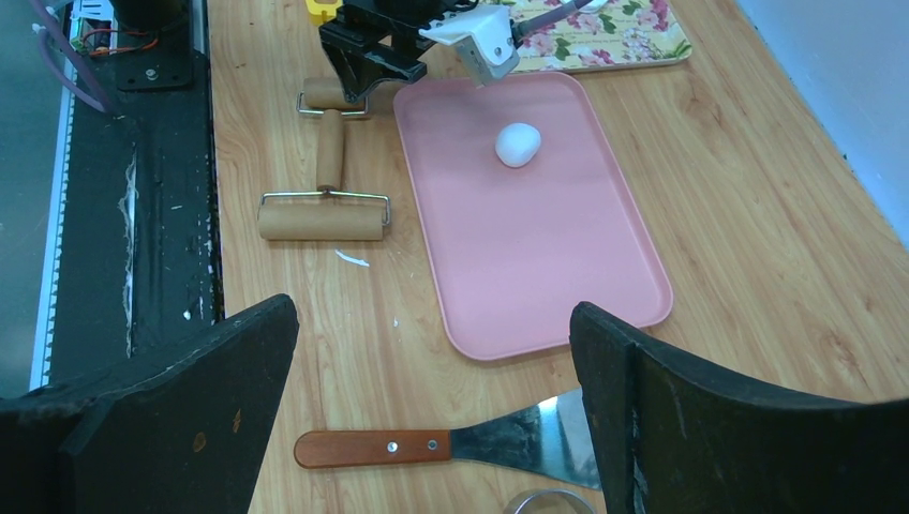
Judging by the image, how wide do you think the dough @ 519,139 is?
45 mm, roughly.
So which is further, the dough @ 519,139 or the spatula @ 535,441?
The dough is the more distant one.
What is the depth value of the roller @ 336,218?
Roughly 413 mm from the viewpoint.
